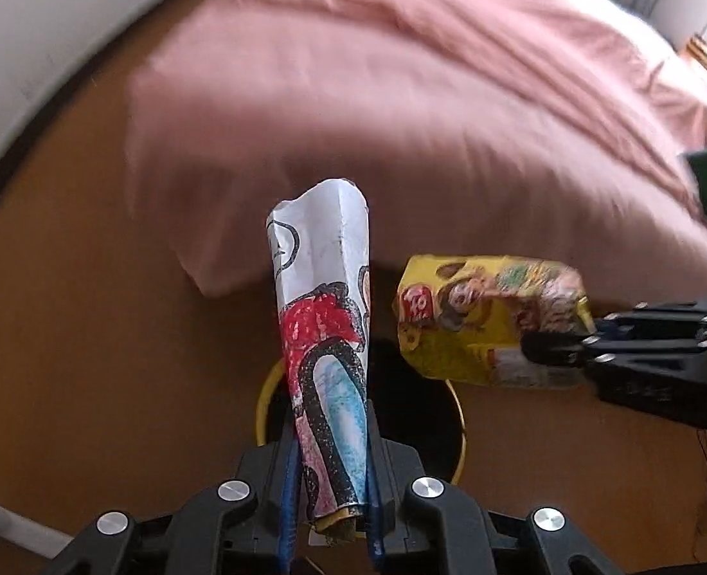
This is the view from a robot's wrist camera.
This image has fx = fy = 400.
The extra depth of the spot at pixel (9, 219) over the spot at pixel (207, 276) is 7.3 inches.
The estimated depth of the spot at pixel (562, 413) from the camera is 32.2 inches.
The spot at pixel (371, 105) appears at a camera distance of 16.2 inches.
From the viewpoint of this photo, the spot at pixel (134, 44) is 44.4 inches away.
The range from the camera to the spot at pixel (625, 215) is 19.6 inches.
